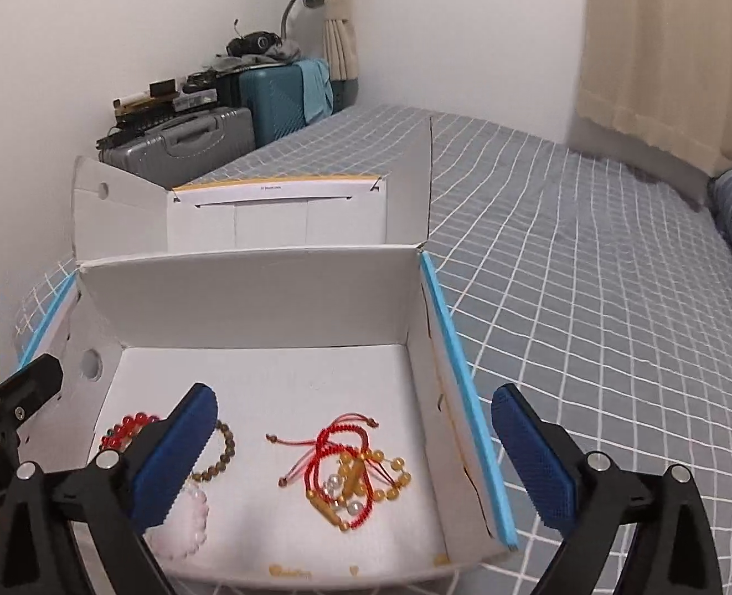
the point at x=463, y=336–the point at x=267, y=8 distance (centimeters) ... 140.3
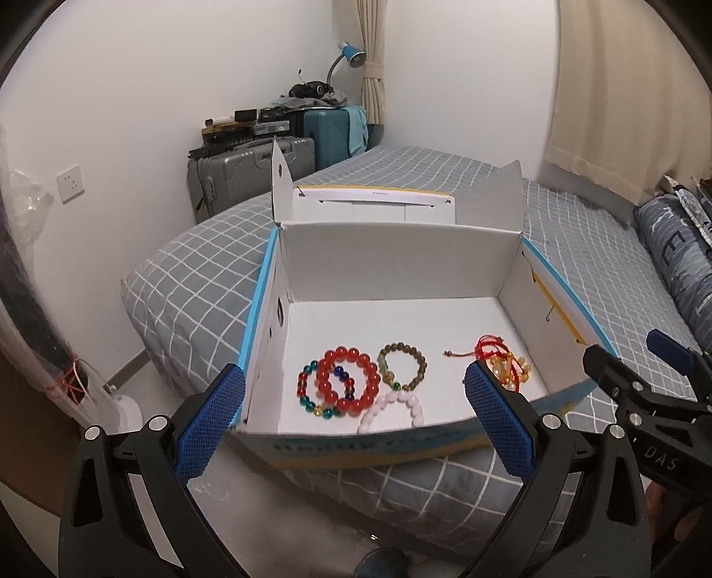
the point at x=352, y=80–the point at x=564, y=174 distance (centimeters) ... 117.2
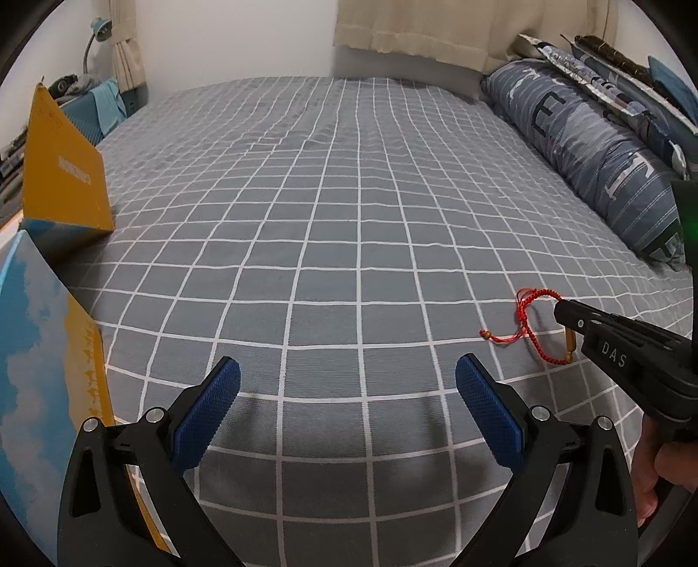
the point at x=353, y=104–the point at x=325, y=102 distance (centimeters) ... 8.1
